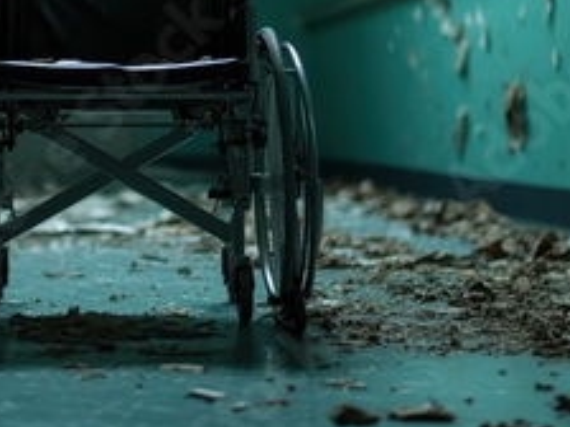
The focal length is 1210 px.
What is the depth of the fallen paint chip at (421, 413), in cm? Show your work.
Endpoints: (387, 414), (454, 414)
Real span ≈ 8.7 cm
Apparent span = 454 - 387 = 67 px
Distance = focal length × real span / apparent span = 1210 × 8.7 / 67 = 157.1 cm
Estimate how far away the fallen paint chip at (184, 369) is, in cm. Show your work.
Endpoints: (159, 365), (204, 369)
Real span ≈ 7.0 cm
Apparent span = √((204 - 159)² + (369 - 365)²) = 45 px
Distance = focal length × real span / apparent span = 1210 × 7.0 / 45 = 188.2 cm
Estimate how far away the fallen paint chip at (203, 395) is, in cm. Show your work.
Endpoints: (187, 390), (224, 397)
Real span ≈ 5.2 cm
Apparent span = √((224 - 187)² + (397 - 390)²) = 38 px
Distance = focal length × real span / apparent span = 1210 × 5.2 / 38 = 165.6 cm
